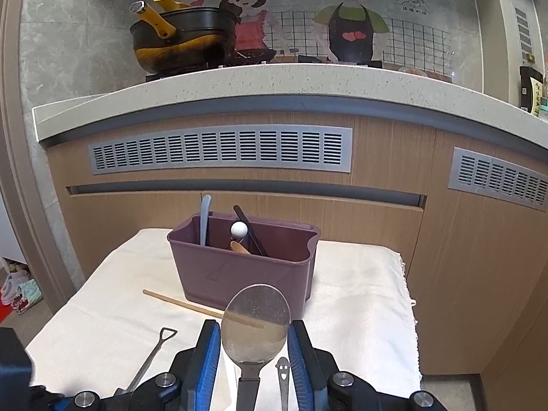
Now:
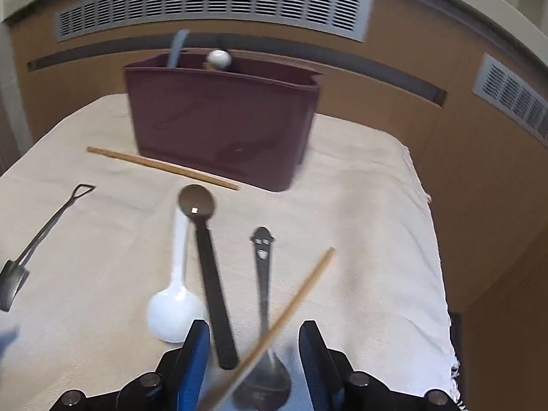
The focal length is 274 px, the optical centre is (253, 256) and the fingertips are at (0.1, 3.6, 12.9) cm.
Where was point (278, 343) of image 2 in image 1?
out of view
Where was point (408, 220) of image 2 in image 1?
[390, 333]
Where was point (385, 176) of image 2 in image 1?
[374, 297]
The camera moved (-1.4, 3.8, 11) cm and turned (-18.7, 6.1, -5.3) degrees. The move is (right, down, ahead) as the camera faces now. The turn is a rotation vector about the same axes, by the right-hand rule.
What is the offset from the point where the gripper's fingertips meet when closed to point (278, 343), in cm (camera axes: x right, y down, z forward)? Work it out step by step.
In image 1: out of view, so can't triangulate
Depth by eye: about 15.8 cm
Right of the camera: about 1.5 cm
Down from the camera: about 5.2 cm
Offset = (right, down, depth) - fingertips = (1.5, 5.2, 15.8) - (0.1, 3.6, 12.9) = (1.4, 1.6, 2.9) cm
Would the fingertips close on that exact spot? no
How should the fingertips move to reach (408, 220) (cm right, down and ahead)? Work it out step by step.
In image 1: (390, 333)
Lens distortion: significant, but it mostly cancels in the depth
With the camera's turn undone = (390, 333) rotated by (18.7, -6.1, 5.3) degrees = (347, 250)
Parallax in x = 347 - 408 = -61 px
Pixels from centre = 347 - 253 = 94 px
Depth = (focal length * move right - pixels from centre * move ahead) / parallax = (274 * (-1.4) - 94 * 11) / (-61) = (-383.6 - 1034) / (-61) = -1417.6 / (-61) = 23.2 cm
Right of the camera: about 15.0 cm
Down from the camera: about -3.4 cm
Offset = (right, down, depth) - fingertips = (15.0, -3.4, 23.2) - (0.1, 3.6, 12.9) = (14.9, -7.0, 10.3) cm
Would the fingertips close on that exact spot? no
